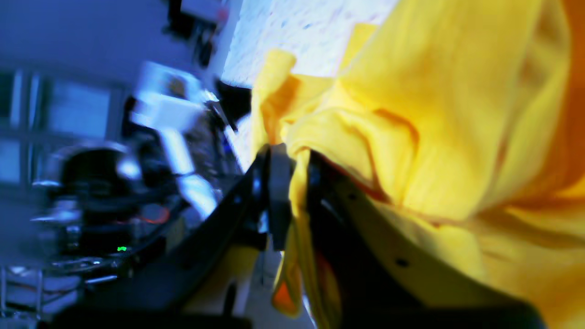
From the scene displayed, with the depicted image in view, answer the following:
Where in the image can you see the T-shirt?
[434, 114]

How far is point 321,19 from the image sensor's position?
331 mm

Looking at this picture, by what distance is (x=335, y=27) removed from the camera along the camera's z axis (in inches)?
11.82

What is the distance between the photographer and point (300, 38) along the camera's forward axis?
0.367 metres
